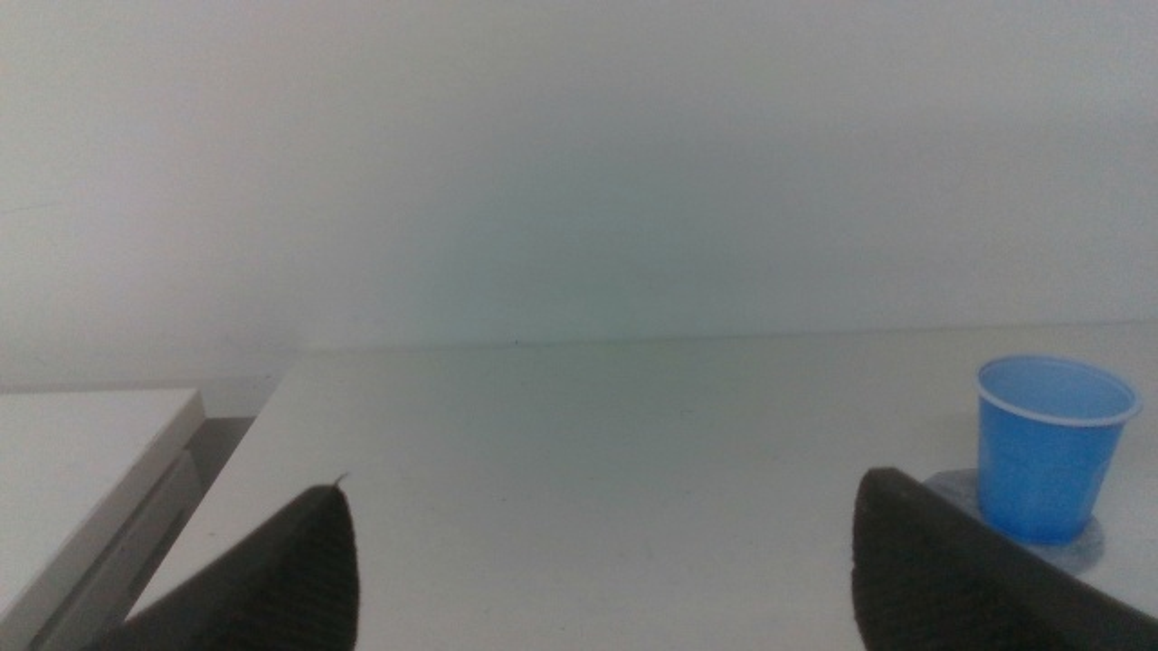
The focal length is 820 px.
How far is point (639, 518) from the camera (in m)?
0.447
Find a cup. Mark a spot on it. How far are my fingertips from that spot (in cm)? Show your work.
Where the fingertips would meet: pixel (613, 526), depth ≈ 11.9 cm
Cup: pixel (1050, 445), depth ≈ 38.6 cm
Ahead = object depth - fingertip depth = 38.6 - 11.9 = 26.7 cm
Right of the fingertips ≈ 21.3 cm
Down from the fingertips ≈ 2.6 cm
Total distance = √(ahead² + right² + down²) = √(26.7² + 21.3² + 2.6²) = 34.3 cm
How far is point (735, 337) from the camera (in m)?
0.664
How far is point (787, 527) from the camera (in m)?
0.435
